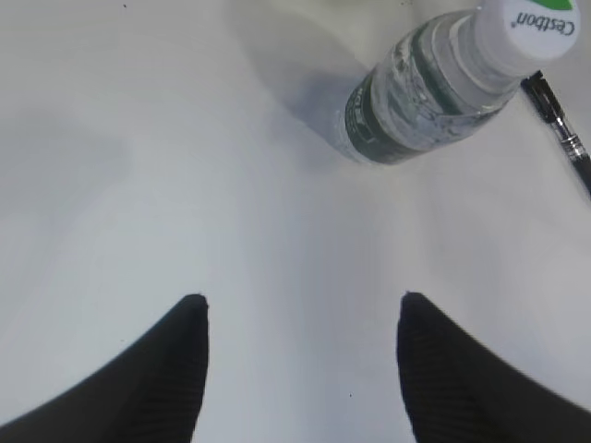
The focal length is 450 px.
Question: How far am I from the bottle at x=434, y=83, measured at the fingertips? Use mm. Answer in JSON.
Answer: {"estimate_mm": 124}

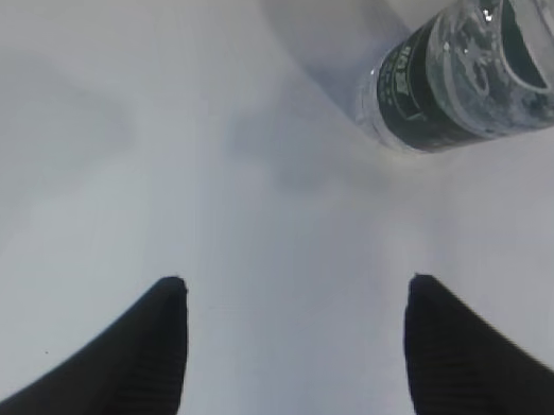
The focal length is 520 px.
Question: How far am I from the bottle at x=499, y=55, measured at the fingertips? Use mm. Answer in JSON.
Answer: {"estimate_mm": 110}

